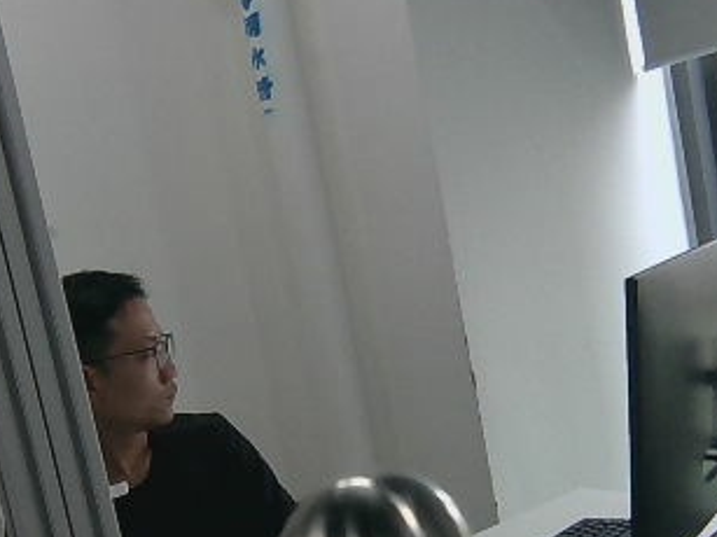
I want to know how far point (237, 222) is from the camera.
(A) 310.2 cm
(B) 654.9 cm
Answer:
A
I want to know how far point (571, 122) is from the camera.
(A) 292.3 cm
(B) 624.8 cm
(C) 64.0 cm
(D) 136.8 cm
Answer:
A
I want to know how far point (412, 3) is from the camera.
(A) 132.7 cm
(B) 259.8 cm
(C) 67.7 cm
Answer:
B
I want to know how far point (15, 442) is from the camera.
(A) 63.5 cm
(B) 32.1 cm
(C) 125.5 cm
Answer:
A
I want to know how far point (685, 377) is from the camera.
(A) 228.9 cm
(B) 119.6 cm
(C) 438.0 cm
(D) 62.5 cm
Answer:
B
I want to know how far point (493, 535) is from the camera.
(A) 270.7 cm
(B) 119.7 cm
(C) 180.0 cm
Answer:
C
